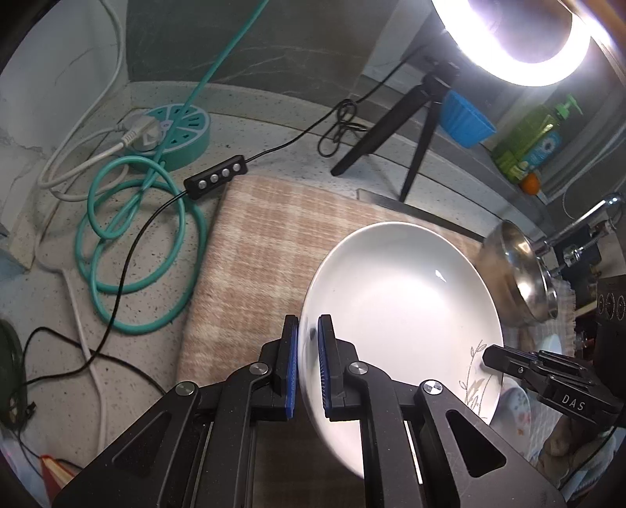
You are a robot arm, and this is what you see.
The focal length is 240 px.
In this image, the depth of the surface at (407, 139) is roughly 13.2 inches.
Looking through the camera, the surface at (183, 279) is about 7.6 inches away.
Compared with the surface at (333, 381), the surface at (162, 288) is farther from the lens by 4.3 inches.
